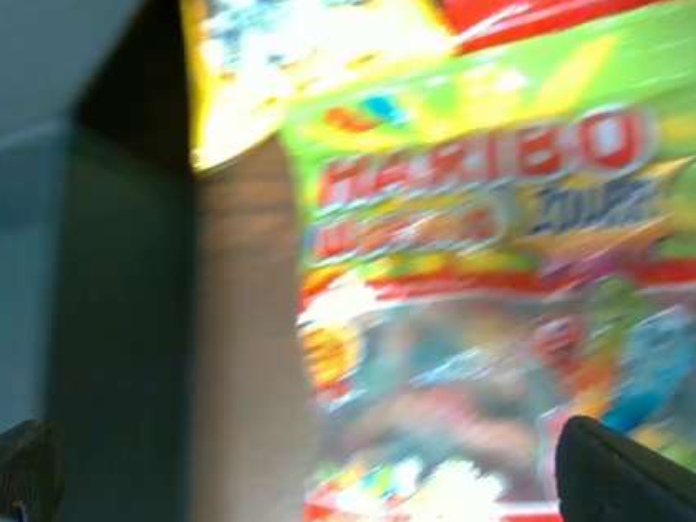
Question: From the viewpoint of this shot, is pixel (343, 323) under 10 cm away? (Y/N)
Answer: N

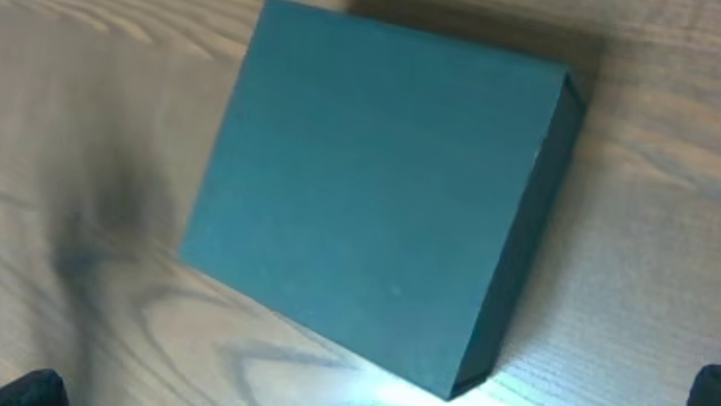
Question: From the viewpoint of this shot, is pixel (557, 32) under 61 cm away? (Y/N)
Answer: Y

